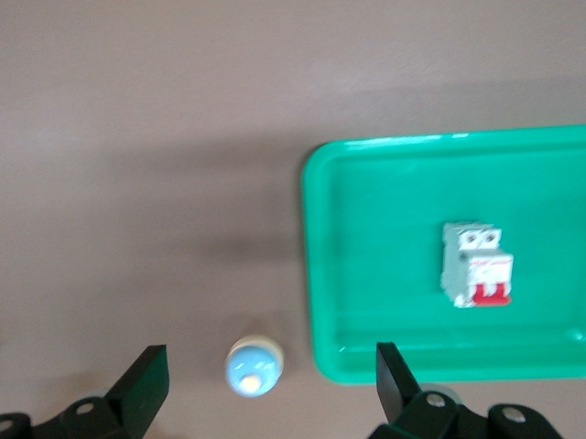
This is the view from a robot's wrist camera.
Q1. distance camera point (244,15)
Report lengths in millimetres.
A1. 321mm.

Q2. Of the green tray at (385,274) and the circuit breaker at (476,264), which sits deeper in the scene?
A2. The green tray.

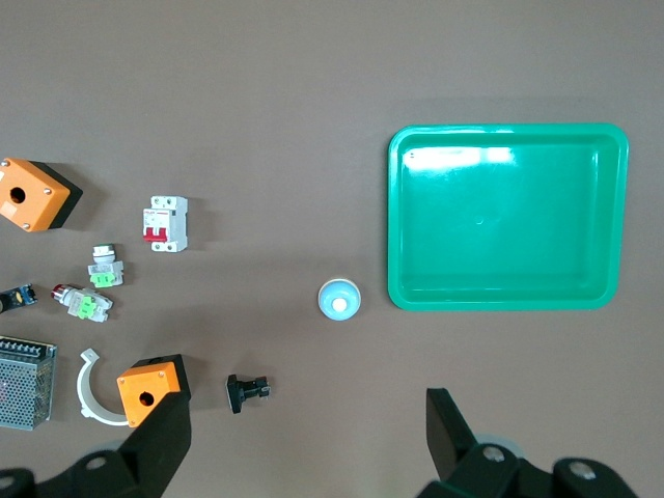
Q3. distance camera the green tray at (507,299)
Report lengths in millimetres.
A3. 589mm.

